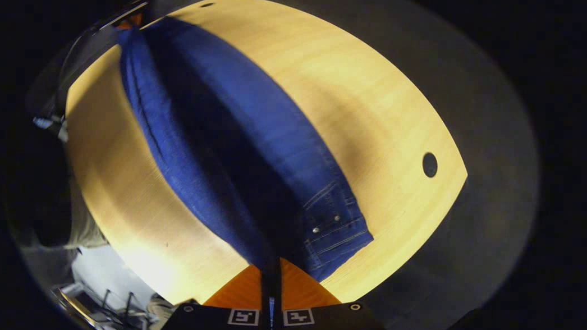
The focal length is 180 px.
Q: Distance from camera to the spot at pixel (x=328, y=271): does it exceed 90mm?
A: Yes.
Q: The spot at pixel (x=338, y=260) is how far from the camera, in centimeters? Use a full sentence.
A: The spot at pixel (x=338, y=260) appears at a camera distance of 22.2cm.
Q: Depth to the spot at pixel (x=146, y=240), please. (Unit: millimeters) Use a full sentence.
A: From the lens, the spot at pixel (x=146, y=240) is about 179mm away.
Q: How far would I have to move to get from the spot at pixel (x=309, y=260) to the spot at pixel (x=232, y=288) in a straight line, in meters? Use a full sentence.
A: The segment joining the spot at pixel (x=309, y=260) and the spot at pixel (x=232, y=288) has a length of 0.153m.
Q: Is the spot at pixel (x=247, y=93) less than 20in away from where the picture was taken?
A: Yes.
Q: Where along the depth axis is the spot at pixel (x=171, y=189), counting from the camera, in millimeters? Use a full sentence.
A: From where the picture was taken, the spot at pixel (x=171, y=189) is about 193mm away.
